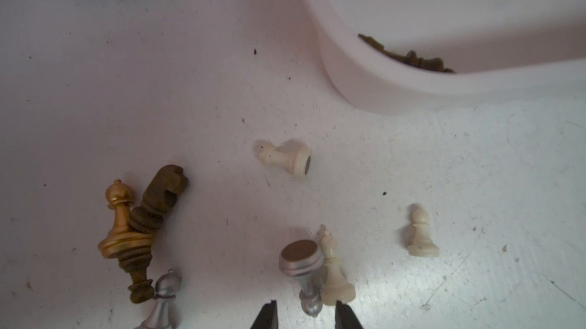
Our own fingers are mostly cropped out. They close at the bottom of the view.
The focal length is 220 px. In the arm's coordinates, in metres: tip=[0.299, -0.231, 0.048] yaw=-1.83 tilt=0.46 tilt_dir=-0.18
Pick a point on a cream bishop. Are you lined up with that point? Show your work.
Cream bishop: pixel (334, 271)
Spot straight below the gripper: (306, 284)
Error right in the picture ≈ 0.017 m
Error up in the picture ≈ 0.007 m
Picture right, in the arm's axes = (cos(yaw), sin(yaw)) = (cos(-1.83), sin(-1.83)) = (-0.256, -0.967)
Picture up, in the arm's axes = (-sin(yaw), cos(yaw)) = (0.967, -0.256)
Move = error right · picture right + error up · picture up = 0.017 · (-0.256, -0.967) + 0.007 · (0.967, -0.256) = (0.002, -0.018) m
Goal = tip + move = (0.299, -0.231) + (0.002, -0.018) = (0.301, -0.249) m
Distance to move = √(0.002² + (-0.018)²) = 0.018 m
Lined up (within 0.02 m)? 0.018 < 0.02, so yes
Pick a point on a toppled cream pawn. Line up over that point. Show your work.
Toppled cream pawn: pixel (284, 157)
Spot straight below the gripper: (306, 284)
Error right in the picture ≈ -0.012 m
Error up in the picture ≈ 0.069 m
Picture right, in the arm's axes = (cos(yaw), sin(yaw)) = (cos(-1.83), sin(-1.83)) = (-0.256, -0.967)
Picture up, in the arm's axes = (-sin(yaw), cos(yaw)) = (0.967, -0.256)
Move = error right · picture right + error up · picture up = -0.012 · (-0.256, -0.967) + 0.069 · (0.967, -0.256) = (0.070, -0.006) m
Goal = tip + move = (0.299, -0.231) + (0.070, -0.006) = (0.369, -0.237) m
Distance to move = √(0.070² + (-0.006)²) = 0.070 m
Lined up before moving (within 0.02 m)? 0.070 ≥ 0.02, so no
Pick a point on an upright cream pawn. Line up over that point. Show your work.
Upright cream pawn: pixel (421, 234)
Spot straight below the gripper: (306, 284)
Error right in the picture ≈ 0.065 m
Error up in the picture ≈ 0.029 m
Picture right, in the arm's axes = (cos(yaw), sin(yaw)) = (cos(-1.83), sin(-1.83)) = (-0.256, -0.967)
Picture up, in the arm's axes = (-sin(yaw), cos(yaw)) = (0.967, -0.256)
Move = error right · picture right + error up · picture up = 0.065 · (-0.256, -0.967) + 0.029 · (0.967, -0.256) = (0.011, -0.070) m
Goal = tip + move = (0.299, -0.231) + (0.011, -0.070) = (0.310, -0.301) m
Distance to move = √(0.011² + (-0.070)²) = 0.071 m
Lined up before moving (within 0.02 m)? 0.071 ≥ 0.02, so no
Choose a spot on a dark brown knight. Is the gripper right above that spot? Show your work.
Dark brown knight: pixel (162, 193)
Spot straight below the gripper: (306, 284)
Error right in the picture ≈ -0.081 m
Error up in the picture ≈ 0.051 m
Picture right, in the arm's axes = (cos(yaw), sin(yaw)) = (cos(-1.83), sin(-1.83)) = (-0.256, -0.967)
Picture up, in the arm's axes = (-sin(yaw), cos(yaw)) = (0.967, -0.256)
Move = error right · picture right + error up · picture up = -0.081 · (-0.256, -0.967) + 0.051 · (0.967, -0.256) = (0.070, 0.065) m
Goal = tip + move = (0.299, -0.231) + (0.070, 0.065) = (0.369, -0.166) m
Distance to move = √(0.070² + 0.065²) = 0.096 m
Lined up (within 0.02 m)? 0.096 ≥ 0.02, so no
